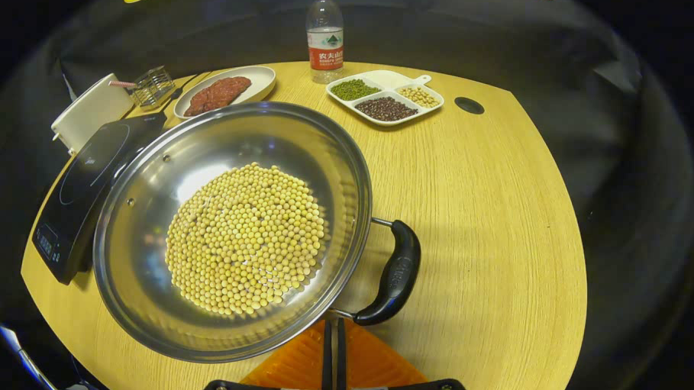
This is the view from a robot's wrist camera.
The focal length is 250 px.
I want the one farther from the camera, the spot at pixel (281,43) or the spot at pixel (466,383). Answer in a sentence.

The spot at pixel (281,43), it's more distant.

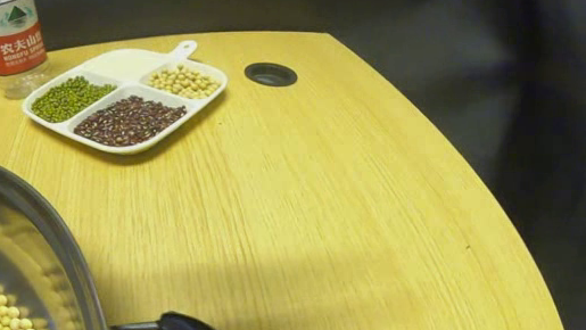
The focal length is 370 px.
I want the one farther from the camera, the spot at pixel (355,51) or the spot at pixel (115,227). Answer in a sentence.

The spot at pixel (355,51), it's more distant.

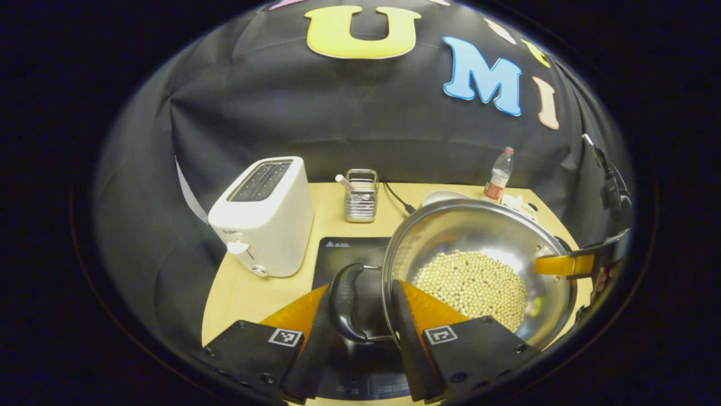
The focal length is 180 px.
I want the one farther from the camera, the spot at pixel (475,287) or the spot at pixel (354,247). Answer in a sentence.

The spot at pixel (354,247), it's more distant.

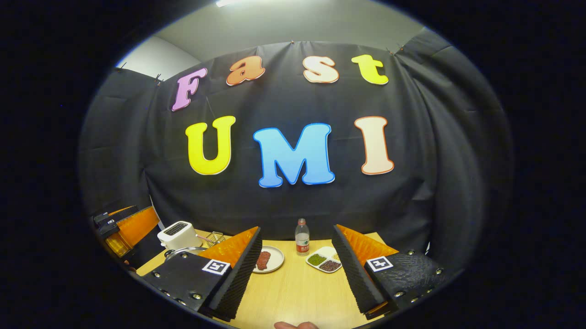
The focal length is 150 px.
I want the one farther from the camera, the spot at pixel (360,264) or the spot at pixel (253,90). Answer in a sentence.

The spot at pixel (253,90), it's more distant.

